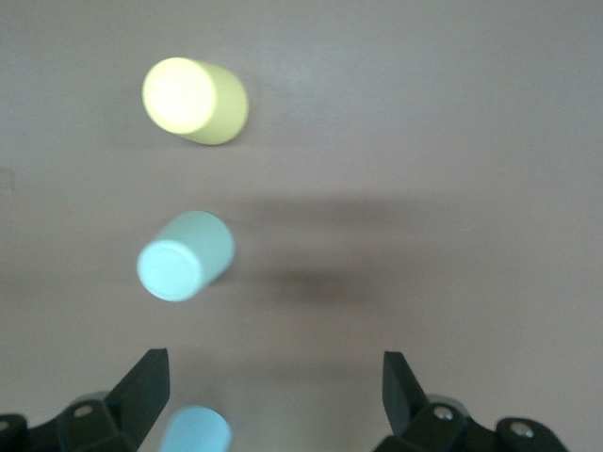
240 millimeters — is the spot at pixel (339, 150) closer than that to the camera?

no

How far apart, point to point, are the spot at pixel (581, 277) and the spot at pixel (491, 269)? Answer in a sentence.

The straight-line distance between the spot at pixel (581, 277) and the spot at pixel (491, 269) is 96 millimeters.

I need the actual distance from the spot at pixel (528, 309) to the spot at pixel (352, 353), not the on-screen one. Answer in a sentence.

Taking depth into account, the spot at pixel (528, 309) and the spot at pixel (352, 353) are 198 millimeters apart.

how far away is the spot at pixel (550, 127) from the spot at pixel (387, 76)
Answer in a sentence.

The distance from the spot at pixel (387, 76) to the spot at pixel (550, 127) is 166 millimeters.

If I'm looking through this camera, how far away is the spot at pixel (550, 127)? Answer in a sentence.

Relative to the camera, the spot at pixel (550, 127) sits at a depth of 349 millimeters.

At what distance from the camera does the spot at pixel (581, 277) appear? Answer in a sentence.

The spot at pixel (581, 277) lies at roughly 383 millimeters from the camera.

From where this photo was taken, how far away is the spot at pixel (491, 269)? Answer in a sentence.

The spot at pixel (491, 269) has a depth from the camera of 385 millimeters.

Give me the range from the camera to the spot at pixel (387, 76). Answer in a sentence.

The camera depth at the spot at pixel (387, 76) is 345 millimeters.

